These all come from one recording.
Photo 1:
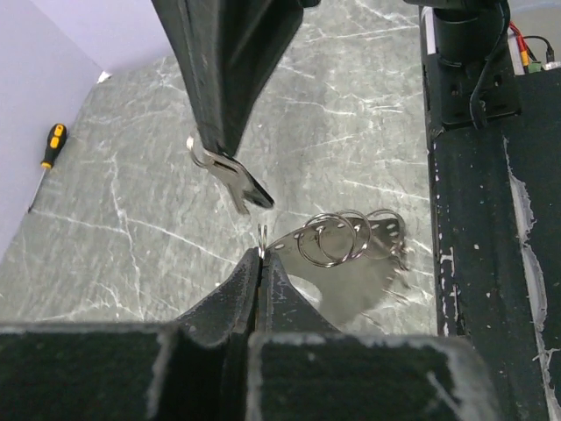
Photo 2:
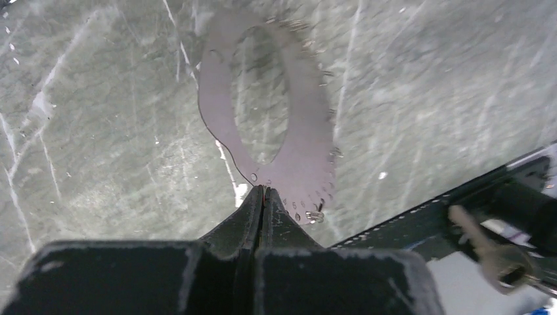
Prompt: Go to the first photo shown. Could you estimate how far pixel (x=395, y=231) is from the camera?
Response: 35.1 centimeters

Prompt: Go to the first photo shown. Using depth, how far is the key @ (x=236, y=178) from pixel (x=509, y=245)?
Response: 24.5 centimeters

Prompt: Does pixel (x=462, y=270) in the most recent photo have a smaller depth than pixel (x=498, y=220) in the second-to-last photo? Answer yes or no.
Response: No

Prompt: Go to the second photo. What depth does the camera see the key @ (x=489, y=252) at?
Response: 15.7 centimeters

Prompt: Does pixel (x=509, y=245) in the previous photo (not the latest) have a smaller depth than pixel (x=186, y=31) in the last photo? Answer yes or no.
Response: No

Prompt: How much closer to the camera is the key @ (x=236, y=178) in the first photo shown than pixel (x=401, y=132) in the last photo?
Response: 16.2 centimeters

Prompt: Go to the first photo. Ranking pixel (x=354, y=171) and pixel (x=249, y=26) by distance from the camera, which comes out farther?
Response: Pixel (x=354, y=171)

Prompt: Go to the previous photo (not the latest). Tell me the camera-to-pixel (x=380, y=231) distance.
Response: 36.0 centimeters

